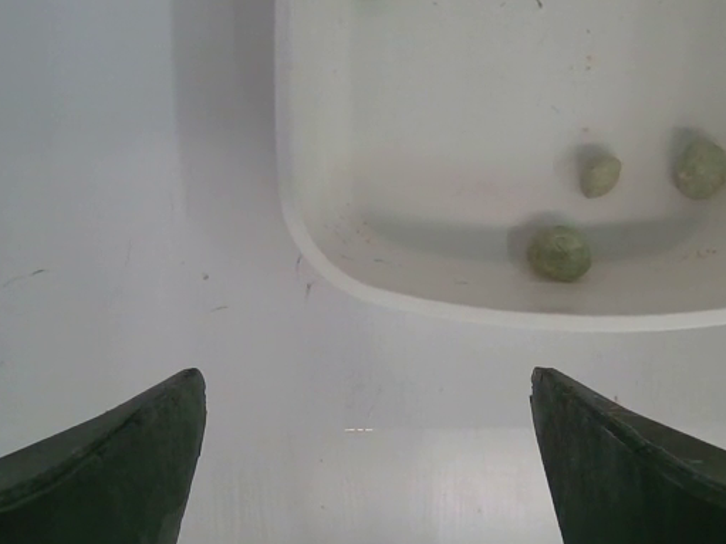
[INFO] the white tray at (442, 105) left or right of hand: Right.
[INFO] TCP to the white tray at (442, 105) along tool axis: 22.9 cm.
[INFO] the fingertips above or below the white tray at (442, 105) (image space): Below.
